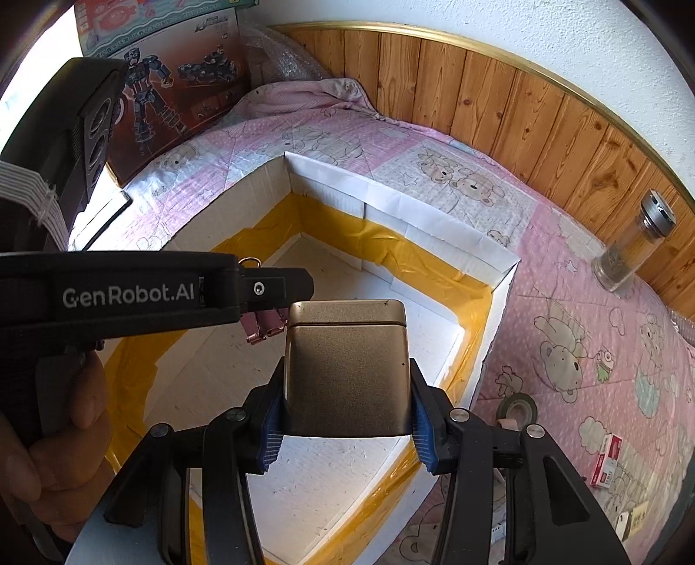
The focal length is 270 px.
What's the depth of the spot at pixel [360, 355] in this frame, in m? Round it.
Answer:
0.09 meters
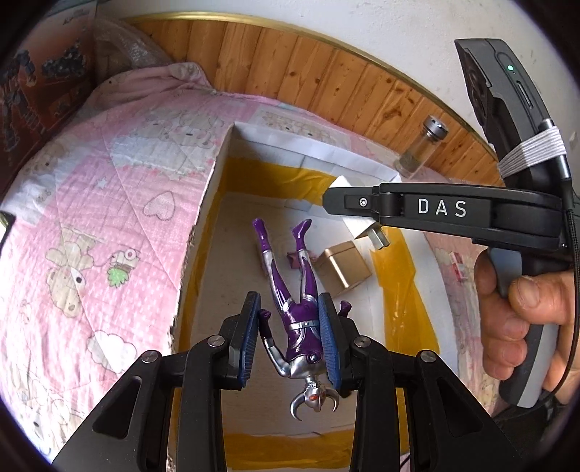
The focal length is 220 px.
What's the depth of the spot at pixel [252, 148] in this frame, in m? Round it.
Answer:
0.24 meters
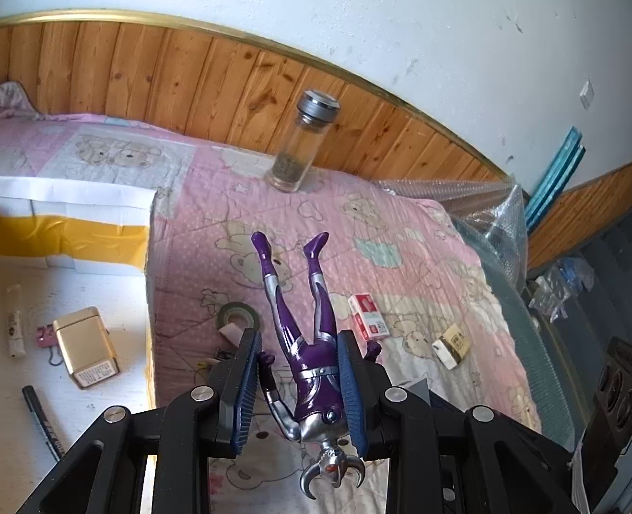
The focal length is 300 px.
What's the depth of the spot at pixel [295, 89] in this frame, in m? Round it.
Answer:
0.51 meters
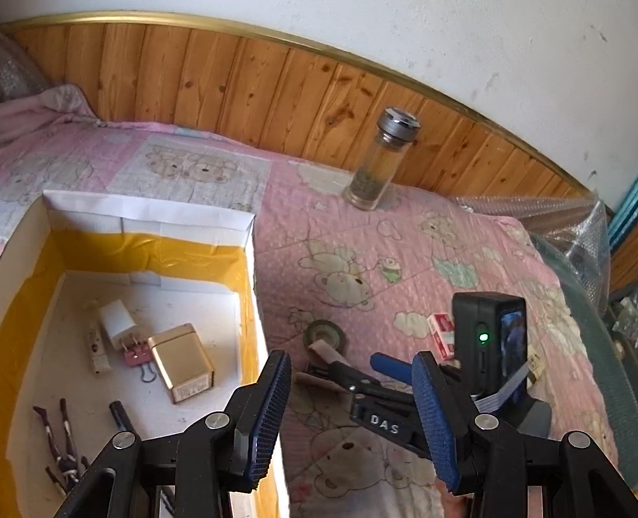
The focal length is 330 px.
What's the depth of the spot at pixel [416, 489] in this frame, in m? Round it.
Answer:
0.26 meters
